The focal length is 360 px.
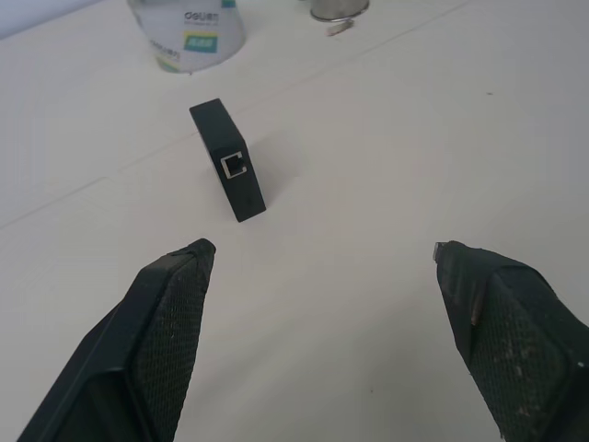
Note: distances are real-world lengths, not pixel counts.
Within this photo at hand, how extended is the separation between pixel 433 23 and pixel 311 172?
0.696ft

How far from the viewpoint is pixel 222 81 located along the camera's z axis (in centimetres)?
32.1

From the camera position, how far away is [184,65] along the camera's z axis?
13.26 inches

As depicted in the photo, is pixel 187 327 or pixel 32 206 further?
pixel 32 206

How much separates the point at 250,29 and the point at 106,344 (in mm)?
384

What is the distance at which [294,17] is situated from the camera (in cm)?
37.3

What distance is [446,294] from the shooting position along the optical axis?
3.68 inches

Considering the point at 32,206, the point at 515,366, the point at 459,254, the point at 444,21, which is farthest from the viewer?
the point at 444,21

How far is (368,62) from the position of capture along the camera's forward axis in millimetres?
306

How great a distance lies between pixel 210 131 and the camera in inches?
7.49

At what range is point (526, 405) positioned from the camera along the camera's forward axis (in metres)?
0.063

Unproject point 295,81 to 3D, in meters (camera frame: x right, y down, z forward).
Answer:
(0.001, -0.117, 0.301)

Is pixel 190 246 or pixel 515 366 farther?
pixel 190 246

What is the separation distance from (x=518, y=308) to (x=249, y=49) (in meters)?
0.347

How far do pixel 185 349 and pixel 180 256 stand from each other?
0.022 metres

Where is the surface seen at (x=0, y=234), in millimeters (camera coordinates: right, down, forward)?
(-203, 8, 247)

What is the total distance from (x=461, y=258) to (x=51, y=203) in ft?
0.898

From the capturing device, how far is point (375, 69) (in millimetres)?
298

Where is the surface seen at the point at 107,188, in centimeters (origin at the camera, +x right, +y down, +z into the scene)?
(-13.1, -2.4, 25.3)

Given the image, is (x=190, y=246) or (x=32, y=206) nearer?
(x=190, y=246)

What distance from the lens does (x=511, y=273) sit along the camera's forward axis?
71 mm

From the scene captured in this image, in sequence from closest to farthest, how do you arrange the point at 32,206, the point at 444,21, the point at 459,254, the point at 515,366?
the point at 515,366
the point at 459,254
the point at 32,206
the point at 444,21

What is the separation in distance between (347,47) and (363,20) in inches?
1.96
